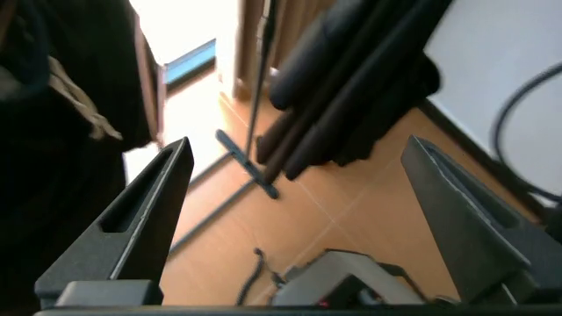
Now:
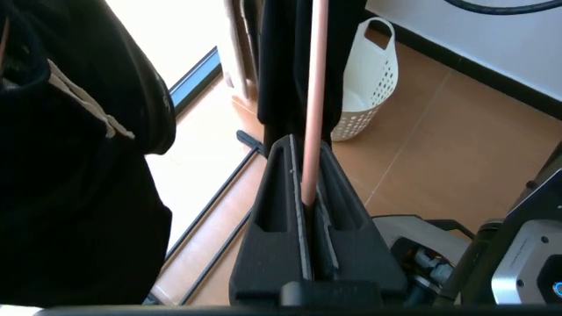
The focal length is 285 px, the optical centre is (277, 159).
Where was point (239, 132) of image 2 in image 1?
[218, 132]
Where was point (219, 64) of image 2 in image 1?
[213, 57]
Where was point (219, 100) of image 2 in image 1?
[205, 91]
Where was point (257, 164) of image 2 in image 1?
[230, 168]
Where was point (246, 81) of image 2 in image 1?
[237, 80]
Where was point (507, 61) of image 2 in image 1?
[480, 129]
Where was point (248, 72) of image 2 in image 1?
[244, 72]
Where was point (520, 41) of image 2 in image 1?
[494, 116]
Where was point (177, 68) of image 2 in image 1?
[171, 49]
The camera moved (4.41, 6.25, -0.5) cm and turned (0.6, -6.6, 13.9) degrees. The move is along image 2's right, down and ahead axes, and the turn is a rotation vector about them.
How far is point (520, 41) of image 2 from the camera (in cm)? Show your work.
Same point in image 1: (494, 116)
Lens distortion: small
With the camera's turn undone = (494, 116) rotated by (-0.6, 6.6, -13.9) degrees = (531, 55)
Parallax in y = 55 - 41 = 14 px
Pixels from centre = 55 - 159 = -104 px
Depth = (focal length * move down - pixels from centre * move ahead) / parallax = (285 * 6.25 - (-104) * (-0.5)) / 14 = (1781.25 - 52) / 14 = 1729.25 / 14 = 123.5 cm
